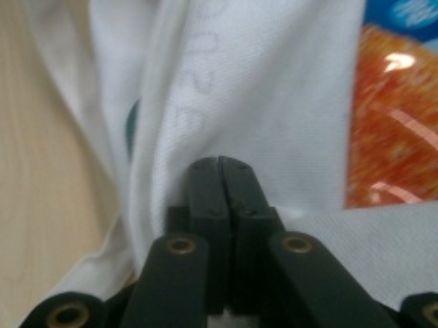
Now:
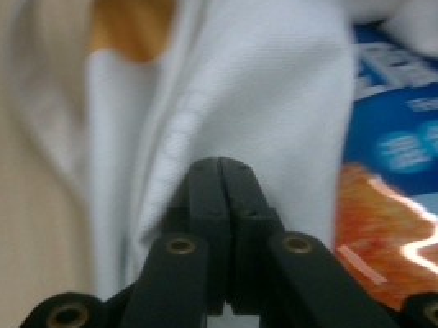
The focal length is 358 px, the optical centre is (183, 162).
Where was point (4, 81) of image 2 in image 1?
[25, 14]
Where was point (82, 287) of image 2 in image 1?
[111, 189]
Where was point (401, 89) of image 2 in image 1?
out of view
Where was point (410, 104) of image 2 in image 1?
out of view
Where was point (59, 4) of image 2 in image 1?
out of view
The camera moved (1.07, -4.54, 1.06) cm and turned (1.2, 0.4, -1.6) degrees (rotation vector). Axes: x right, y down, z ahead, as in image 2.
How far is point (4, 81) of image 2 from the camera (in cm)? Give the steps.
In image 1: (25, 14)
Lens distortion: small
With the camera's turn undone = (25, 14) rotated by (-1.2, -0.4, 1.6) degrees = (27, 18)
Parallax in y = 18 - 81 = -63 px
Pixels from centre = 18 - 162 = -144 px
Depth = (focal length · move down - pixels from centre · move ahead) / parallax = (358 · (-4.54) - (-144) · 1.06) / (-63) = (-1625.32 - (-152.64)) / (-63) = -1472.68 / (-63) = 23.4 cm
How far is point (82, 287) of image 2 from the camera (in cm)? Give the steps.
In image 1: (111, 189)
Lens distortion: small
With the camera's turn undone = (111, 189) rotated by (-1.2, -0.4, 1.6) degrees = (107, 195)
Parallax in y = 195 - 287 = -92 px
Pixels from centre = 195 - 162 = 33 px
Depth = (focal length · move down - pixels from centre · move ahead) / parallax = (358 · (-4.54) - 33 · 1.06) / (-92) = (-1625.32 - 34.98) / (-92) = -1660.3 / (-92) = 18.0 cm
